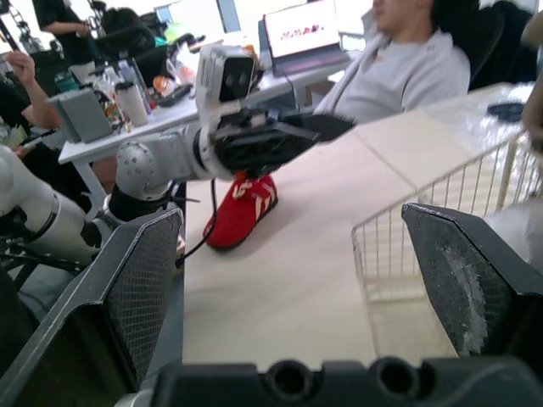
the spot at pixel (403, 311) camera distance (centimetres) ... 36.6
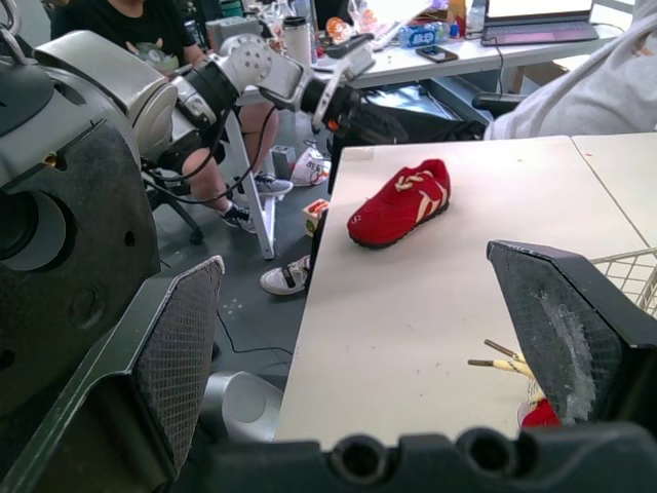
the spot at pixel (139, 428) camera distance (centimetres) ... 6.5
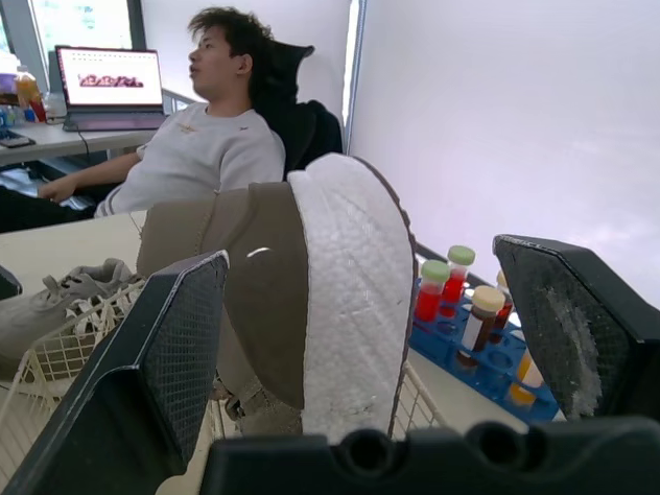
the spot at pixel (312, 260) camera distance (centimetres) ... 12.0
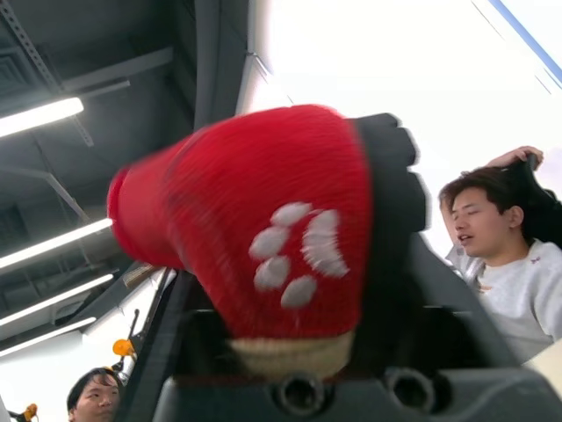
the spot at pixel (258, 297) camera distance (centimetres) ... 6.1
